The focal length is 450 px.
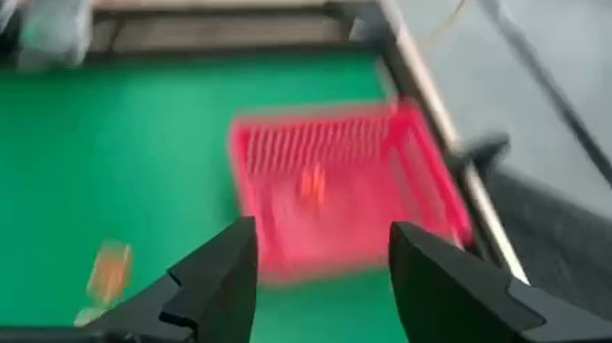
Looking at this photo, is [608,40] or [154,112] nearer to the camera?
[154,112]

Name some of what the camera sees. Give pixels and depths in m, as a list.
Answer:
- red bin (341, 188): 0.378 m

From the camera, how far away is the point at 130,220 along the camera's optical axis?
32.5 cm

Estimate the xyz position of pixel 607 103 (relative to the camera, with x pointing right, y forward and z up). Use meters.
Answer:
(1.219, 1.860, 0.279)

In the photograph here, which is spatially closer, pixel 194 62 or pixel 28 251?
pixel 28 251

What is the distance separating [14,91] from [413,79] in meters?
0.36

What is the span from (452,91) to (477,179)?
1391 mm

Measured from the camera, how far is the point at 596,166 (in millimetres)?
1653

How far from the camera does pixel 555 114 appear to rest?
1759 millimetres

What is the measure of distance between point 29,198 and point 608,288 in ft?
2.57

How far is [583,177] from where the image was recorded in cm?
161.4

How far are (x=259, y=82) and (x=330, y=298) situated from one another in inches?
8.10

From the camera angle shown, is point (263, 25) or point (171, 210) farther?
point (263, 25)

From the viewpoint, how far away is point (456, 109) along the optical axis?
165.4 centimetres

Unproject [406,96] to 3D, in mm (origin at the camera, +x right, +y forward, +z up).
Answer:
(97, 440, 74)

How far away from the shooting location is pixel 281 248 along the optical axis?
0.34 metres

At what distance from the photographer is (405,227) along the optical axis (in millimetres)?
99

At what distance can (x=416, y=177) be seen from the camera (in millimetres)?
355
